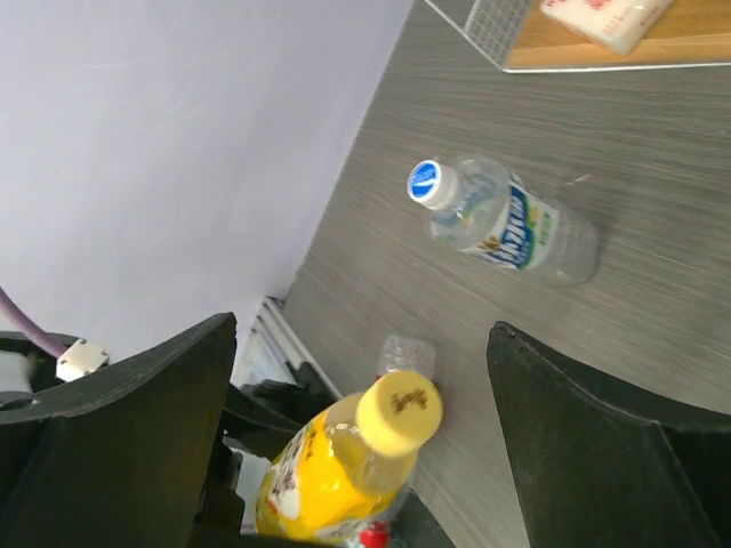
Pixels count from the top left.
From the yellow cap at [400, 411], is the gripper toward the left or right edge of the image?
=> left
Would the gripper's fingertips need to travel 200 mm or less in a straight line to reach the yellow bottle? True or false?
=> true
